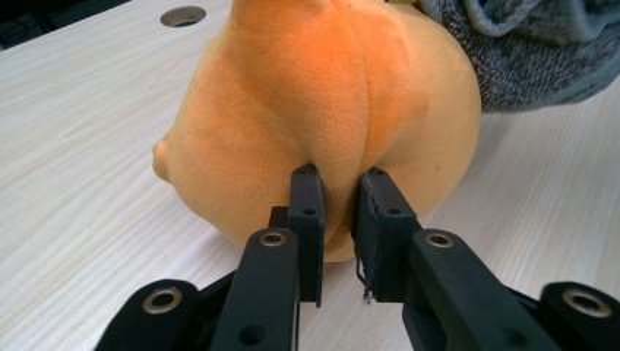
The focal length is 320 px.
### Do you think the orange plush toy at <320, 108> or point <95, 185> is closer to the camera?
The orange plush toy at <320, 108>.

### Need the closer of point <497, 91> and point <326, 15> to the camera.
Point <326, 15>.

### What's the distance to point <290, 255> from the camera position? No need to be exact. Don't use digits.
Seven centimetres.

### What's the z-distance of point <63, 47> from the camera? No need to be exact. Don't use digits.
Thirty-one centimetres.

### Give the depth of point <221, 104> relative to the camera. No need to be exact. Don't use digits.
Twelve centimetres.

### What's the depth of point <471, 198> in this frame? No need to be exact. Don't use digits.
Twenty centimetres.

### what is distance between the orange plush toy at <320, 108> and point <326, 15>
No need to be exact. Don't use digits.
Three centimetres.

